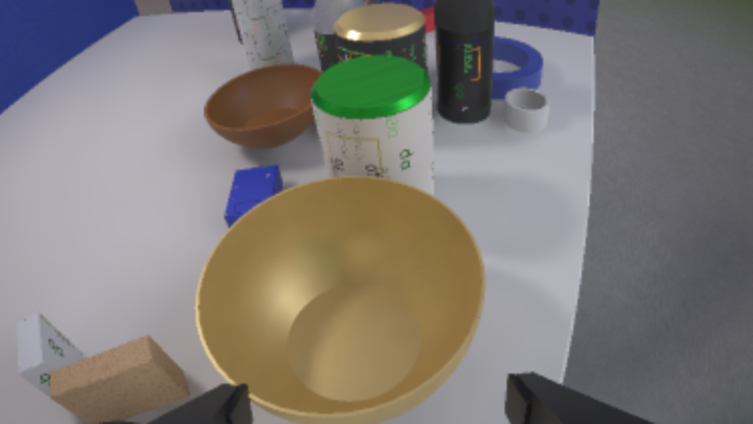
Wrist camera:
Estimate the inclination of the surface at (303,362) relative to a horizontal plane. 1°
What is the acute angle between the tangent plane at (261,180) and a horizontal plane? 0°
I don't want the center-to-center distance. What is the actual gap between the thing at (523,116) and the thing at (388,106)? 11.2 cm
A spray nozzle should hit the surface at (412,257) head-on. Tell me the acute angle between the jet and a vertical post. 56°
